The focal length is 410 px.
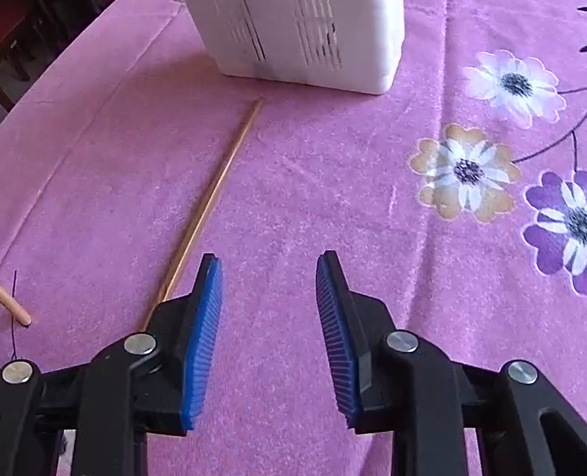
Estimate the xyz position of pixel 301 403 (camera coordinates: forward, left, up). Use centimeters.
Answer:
(17.0, -0.4, -7.4)

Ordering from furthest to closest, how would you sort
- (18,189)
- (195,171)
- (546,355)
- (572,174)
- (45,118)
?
(45,118) → (18,189) → (195,171) → (572,174) → (546,355)

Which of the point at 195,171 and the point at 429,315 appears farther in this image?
the point at 195,171

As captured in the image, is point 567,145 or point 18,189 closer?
point 567,145

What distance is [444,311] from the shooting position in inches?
6.90

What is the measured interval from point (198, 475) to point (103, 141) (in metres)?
0.239

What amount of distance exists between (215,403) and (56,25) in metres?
2.318

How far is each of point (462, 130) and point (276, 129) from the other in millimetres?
115

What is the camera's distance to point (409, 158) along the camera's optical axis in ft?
0.715

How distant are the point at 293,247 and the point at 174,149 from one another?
0.113 meters

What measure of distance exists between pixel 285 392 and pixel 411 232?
9.8cm

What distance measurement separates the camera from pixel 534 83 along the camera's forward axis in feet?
0.731

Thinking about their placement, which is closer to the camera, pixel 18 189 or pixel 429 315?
pixel 429 315

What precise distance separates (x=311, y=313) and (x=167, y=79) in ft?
0.736

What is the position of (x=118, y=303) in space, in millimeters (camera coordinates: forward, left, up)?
(210, 96, -39)

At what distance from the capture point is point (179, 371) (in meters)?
0.079

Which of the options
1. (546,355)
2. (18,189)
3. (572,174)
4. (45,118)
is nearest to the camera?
(546,355)

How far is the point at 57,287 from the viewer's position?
0.730 feet

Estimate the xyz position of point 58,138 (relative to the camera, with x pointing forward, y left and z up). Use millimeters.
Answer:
(293, 198, 78)

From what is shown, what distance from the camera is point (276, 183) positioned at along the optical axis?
0.228m

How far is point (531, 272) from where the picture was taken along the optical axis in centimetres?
17.3

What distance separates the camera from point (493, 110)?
221 mm

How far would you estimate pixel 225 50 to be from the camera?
256mm
